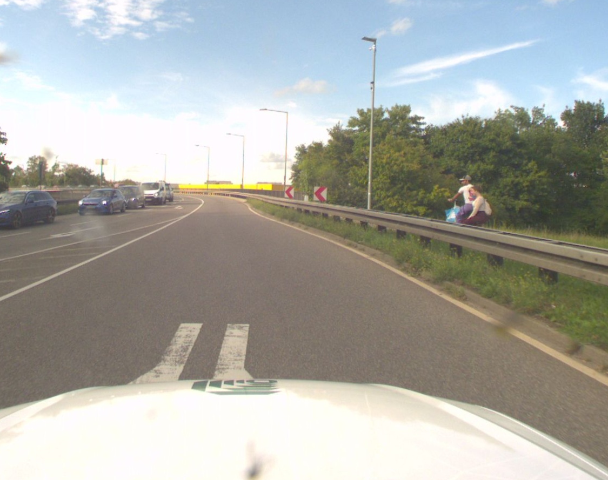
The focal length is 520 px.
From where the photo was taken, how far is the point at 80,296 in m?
6.91

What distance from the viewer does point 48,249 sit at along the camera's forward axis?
12.1 meters

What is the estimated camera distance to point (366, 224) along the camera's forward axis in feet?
48.6

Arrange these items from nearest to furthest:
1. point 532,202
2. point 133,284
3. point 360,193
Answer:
point 133,284 → point 360,193 → point 532,202

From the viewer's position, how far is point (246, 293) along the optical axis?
740 centimetres

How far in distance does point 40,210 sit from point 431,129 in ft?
125

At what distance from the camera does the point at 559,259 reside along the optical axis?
6358 millimetres

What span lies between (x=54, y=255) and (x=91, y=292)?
456 centimetres

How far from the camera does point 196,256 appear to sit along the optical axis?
11.0 m

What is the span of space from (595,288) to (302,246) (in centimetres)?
687

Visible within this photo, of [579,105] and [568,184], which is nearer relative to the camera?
[568,184]

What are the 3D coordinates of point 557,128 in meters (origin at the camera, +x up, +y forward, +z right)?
(12.22, 60.74, 26.91)

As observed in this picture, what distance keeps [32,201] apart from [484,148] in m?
34.7

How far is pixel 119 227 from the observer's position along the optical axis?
1901cm

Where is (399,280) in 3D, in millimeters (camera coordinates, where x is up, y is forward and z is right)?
(-591, 8597, 1402)

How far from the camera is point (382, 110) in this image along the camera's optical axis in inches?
1923

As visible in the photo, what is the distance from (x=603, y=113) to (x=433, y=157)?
26019 millimetres

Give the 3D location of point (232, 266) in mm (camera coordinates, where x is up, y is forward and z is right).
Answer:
(-473, 9719, -1375)

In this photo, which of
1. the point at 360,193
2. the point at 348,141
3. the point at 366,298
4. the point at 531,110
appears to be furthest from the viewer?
the point at 531,110

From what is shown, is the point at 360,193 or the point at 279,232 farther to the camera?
the point at 360,193

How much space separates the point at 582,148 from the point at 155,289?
5375 centimetres

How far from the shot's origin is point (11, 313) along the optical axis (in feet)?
19.8

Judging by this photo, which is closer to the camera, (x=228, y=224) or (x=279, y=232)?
(x=279, y=232)
